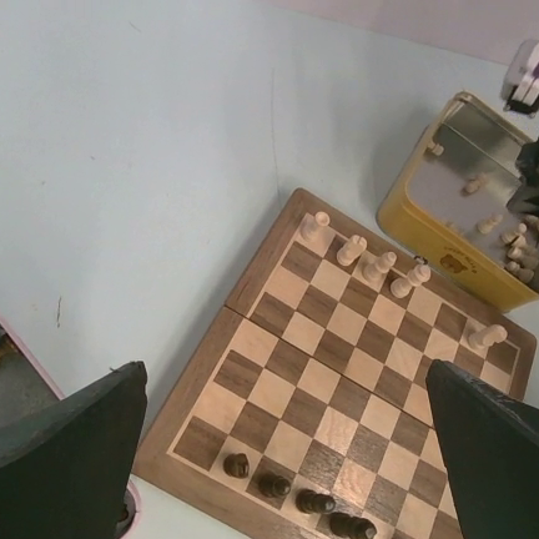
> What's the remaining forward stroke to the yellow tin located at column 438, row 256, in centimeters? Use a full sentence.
The forward offset of the yellow tin located at column 438, row 256 from the gripper's fingertips along the approach axis is 26.6 cm.
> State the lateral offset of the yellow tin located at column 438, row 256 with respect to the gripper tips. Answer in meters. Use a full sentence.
Seen from the wrist camera, the yellow tin located at column 438, row 256 is offset from the fingertips by 0.150 m right.
